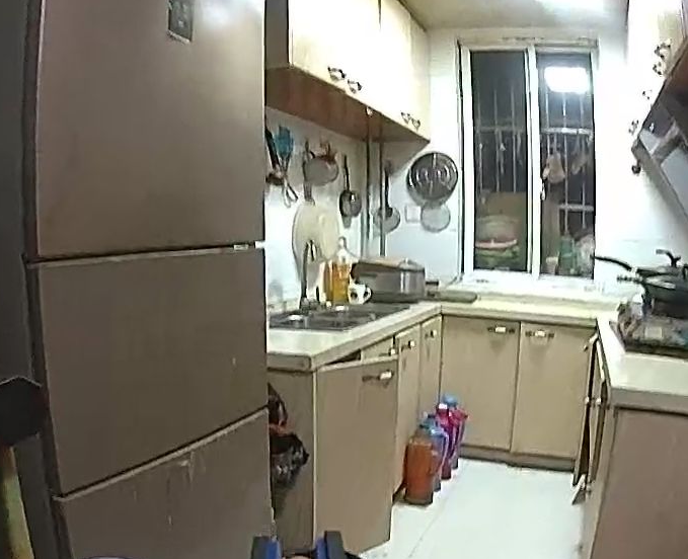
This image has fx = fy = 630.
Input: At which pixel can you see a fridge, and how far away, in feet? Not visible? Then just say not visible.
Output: column 135, row 225, 3 ft
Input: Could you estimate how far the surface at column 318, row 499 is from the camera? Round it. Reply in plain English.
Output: Approximately 6 ft.
